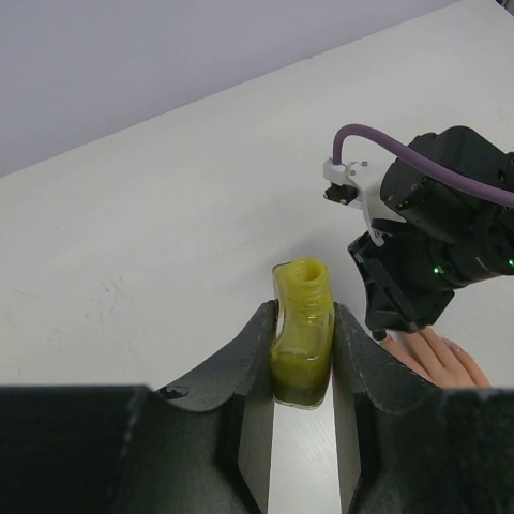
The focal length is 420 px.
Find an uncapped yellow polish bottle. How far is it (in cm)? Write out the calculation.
Pixel: (301, 336)
Endpoints: (300, 407), (304, 258)
Size in the image = √((304 − 300)² + (407 − 258)²) = 149 px
True size ≈ 4.6 cm
Depth = focal length × true size / size in the image = 420 × 4.6 / 149 = 13.0 cm
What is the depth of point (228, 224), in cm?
56.2
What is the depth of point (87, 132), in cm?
59.1
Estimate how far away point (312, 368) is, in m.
0.119
